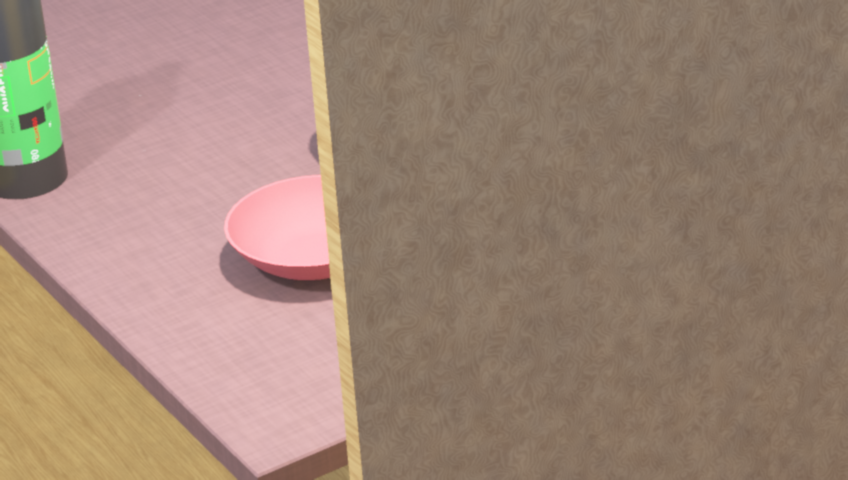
what depth is the surface at (791, 315) at
Answer in a sentence. From the lens, the surface at (791, 315) is about 2.07 m away.
Tell me the distance from the camera to the surface at (40, 71). Answer in a sentence. Measured from the camera, the surface at (40, 71) is 2.46 m away.
Depth reading at the surface at (795, 77)? Answer in a sentence. Judging by eye, the surface at (795, 77) is 1.95 m from the camera.
